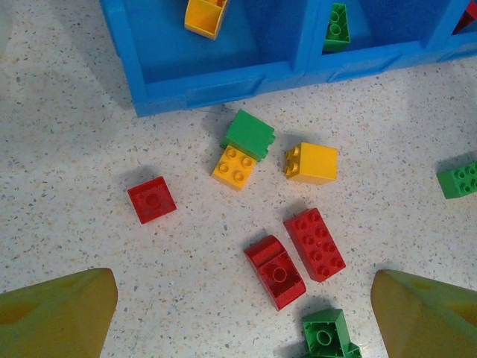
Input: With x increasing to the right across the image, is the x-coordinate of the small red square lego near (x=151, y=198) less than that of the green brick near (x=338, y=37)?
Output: Yes
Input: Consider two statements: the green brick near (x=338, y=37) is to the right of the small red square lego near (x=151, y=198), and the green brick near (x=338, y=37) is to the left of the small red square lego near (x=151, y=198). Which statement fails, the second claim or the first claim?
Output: The second claim
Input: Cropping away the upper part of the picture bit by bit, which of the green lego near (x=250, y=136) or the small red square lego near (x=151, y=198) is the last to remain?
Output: The small red square lego
